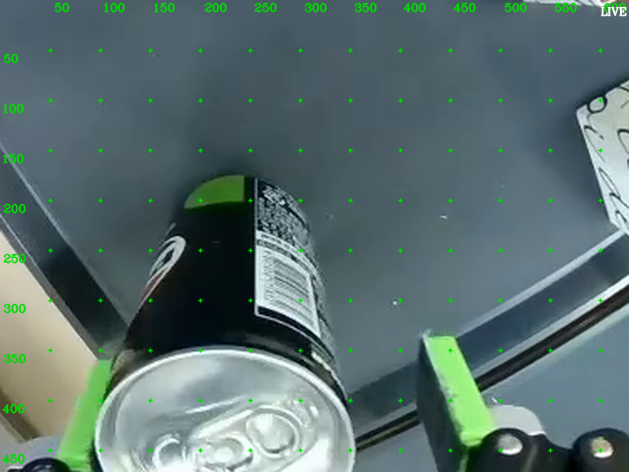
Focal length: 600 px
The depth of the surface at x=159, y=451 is 111 mm.
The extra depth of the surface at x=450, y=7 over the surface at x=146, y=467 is 83 mm.
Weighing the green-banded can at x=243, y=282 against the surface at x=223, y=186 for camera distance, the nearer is the green-banded can at x=243, y=282.
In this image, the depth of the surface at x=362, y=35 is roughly 196 mm.
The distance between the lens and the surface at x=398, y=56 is 199 mm.
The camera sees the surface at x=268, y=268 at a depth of 142 mm.
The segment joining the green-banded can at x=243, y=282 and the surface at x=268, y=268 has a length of 12 mm.
